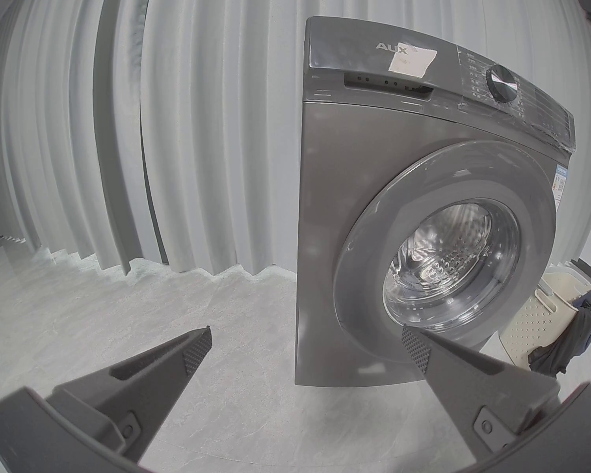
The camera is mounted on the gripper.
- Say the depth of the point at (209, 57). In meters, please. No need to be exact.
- 0.61 m
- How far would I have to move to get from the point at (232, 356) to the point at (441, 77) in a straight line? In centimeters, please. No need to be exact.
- 88 cm
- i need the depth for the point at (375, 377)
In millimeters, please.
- 505 mm
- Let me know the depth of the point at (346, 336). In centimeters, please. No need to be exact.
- 41 cm
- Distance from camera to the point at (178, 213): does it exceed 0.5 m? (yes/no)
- Yes
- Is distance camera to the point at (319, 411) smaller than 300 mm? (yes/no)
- No
